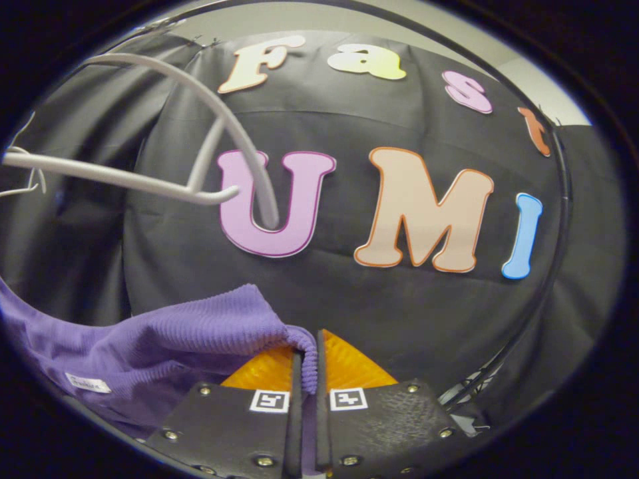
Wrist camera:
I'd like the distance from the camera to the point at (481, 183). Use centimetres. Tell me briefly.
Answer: 42.7 cm or so.
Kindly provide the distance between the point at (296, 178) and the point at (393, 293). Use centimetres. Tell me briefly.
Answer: Roughly 40.4 cm.
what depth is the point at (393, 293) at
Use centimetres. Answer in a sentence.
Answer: That's 51.0 cm.
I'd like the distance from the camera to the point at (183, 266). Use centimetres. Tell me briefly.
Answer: About 51.5 cm from the camera.
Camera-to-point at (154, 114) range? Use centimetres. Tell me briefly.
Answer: Around 42.9 cm.
